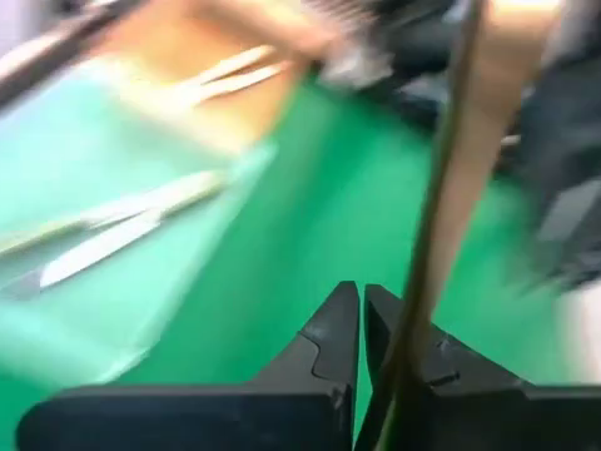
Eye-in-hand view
1. Taking depth into account, what's the distance between the spot at x=168, y=147 and the spot at x=120, y=123?
Approximately 5.5 centimeters.
2. How far back from the lens is the spot at x=122, y=21?
Approximately 51.5 centimeters.
3. From this vantage point, how far off is the spot at x=217, y=134?
Approximately 49.7 centimeters.
4. What distance separates the spot at x=168, y=147 from the camera?
Approximately 45.9 centimeters.
5. Is the camera more than 18 centimeters away from the spot at x=99, y=159?
Yes.
6. Who's closer to the camera, the spot at x=383, y=346 or the spot at x=120, y=123?
The spot at x=383, y=346.
7. From the camera, how far is the spot at x=373, y=214?
Approximately 51.9 centimeters.
8. How far are the spot at x=99, y=159 and the spot at x=217, y=134 from each other?
Approximately 13.5 centimeters.
